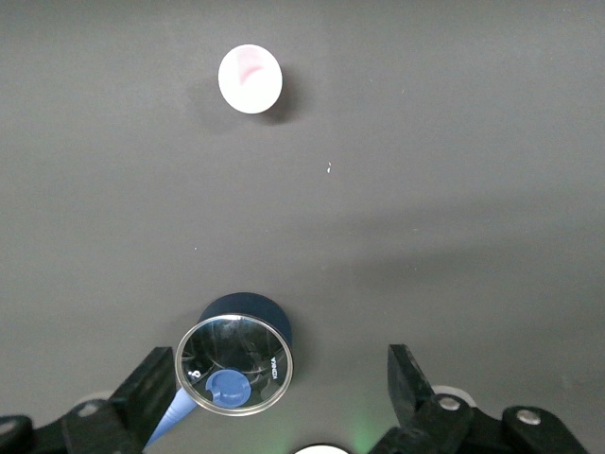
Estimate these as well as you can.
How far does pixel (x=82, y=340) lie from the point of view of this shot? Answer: Its depth is about 62.2 centimetres.
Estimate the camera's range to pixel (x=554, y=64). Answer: About 50.5 centimetres.
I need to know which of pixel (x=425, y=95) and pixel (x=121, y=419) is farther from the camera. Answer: Pixel (x=425, y=95) is deeper.
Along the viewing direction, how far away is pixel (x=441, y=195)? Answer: It's roughly 55.6 centimetres from the lens.
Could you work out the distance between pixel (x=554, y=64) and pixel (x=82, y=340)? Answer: ~84.7 centimetres
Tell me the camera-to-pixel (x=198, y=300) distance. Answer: I'd say 60.2 centimetres.
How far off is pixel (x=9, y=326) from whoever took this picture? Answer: Roughly 61.3 centimetres from the viewpoint.
